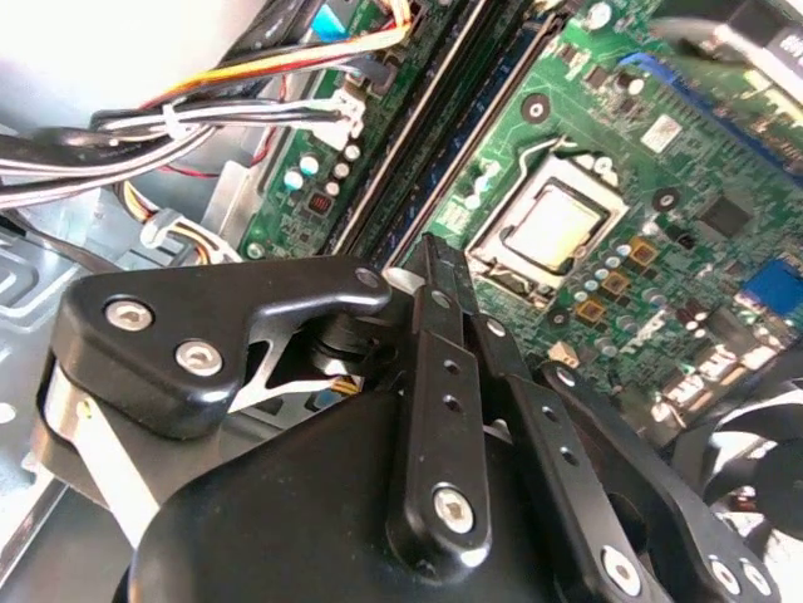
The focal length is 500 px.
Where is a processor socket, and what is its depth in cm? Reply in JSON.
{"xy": [542, 231], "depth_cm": 22.5}
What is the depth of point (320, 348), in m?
0.111
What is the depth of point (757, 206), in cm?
22.5
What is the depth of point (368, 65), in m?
0.161
